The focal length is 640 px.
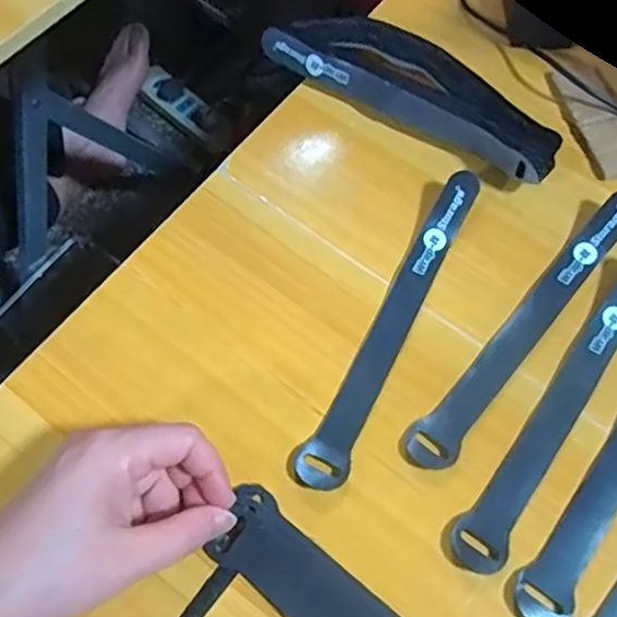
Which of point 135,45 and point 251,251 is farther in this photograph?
point 135,45

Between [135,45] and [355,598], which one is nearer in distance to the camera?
[355,598]

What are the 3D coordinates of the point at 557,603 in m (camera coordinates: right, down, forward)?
(0.116, 0.137, 0.299)

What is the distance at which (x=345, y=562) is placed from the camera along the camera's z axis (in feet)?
1.011

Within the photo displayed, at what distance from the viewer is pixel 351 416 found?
339 millimetres

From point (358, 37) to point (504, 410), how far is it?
0.875 feet

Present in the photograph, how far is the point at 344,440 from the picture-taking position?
1.094 feet

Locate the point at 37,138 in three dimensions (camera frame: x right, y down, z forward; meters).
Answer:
(-0.291, -0.183, 0.693)

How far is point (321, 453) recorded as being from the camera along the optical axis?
0.330 metres

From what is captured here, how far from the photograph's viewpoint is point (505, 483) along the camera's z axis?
32.4cm

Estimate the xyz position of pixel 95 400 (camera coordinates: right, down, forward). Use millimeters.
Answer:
(-113, 49, 342)

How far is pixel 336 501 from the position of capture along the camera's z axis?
1.052 ft

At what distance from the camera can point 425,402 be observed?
34.3cm

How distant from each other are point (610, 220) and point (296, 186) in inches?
7.65

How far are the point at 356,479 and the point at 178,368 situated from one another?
11.3 centimetres

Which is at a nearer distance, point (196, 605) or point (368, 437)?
point (196, 605)

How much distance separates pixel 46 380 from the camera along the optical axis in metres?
0.346

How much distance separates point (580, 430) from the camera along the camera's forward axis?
338 mm

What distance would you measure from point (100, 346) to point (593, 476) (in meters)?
0.268

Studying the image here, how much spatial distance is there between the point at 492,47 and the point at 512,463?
31.2cm

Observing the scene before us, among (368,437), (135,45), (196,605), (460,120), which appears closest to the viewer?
(196,605)

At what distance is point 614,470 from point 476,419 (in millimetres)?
73

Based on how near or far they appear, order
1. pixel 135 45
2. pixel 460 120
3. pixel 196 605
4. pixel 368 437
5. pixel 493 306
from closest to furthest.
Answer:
pixel 196 605
pixel 368 437
pixel 493 306
pixel 460 120
pixel 135 45
